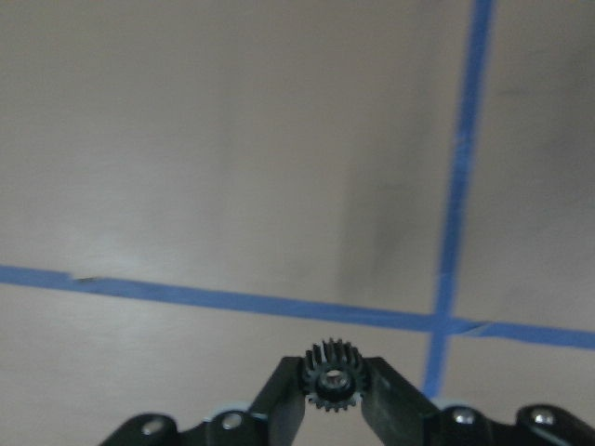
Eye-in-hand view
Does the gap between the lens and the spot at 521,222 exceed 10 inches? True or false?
False.
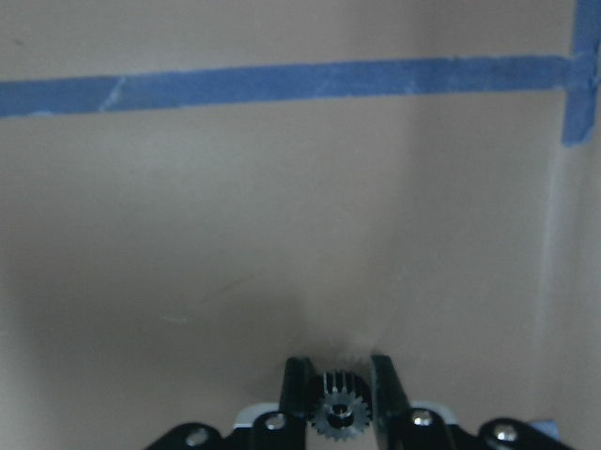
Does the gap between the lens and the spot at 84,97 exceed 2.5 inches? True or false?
True.
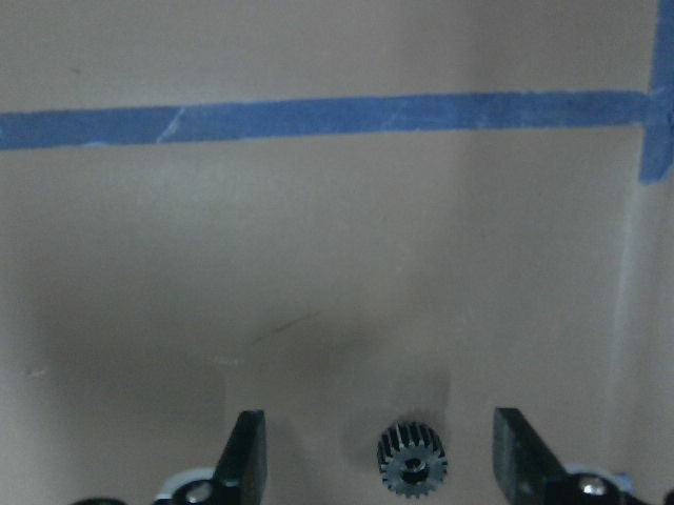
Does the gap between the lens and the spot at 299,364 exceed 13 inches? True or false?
False.
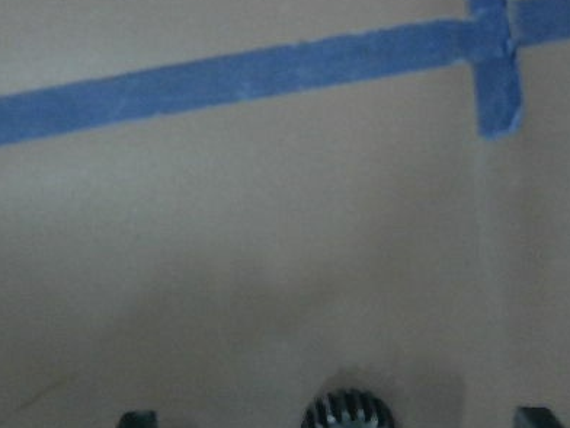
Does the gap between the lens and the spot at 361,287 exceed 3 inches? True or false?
True.
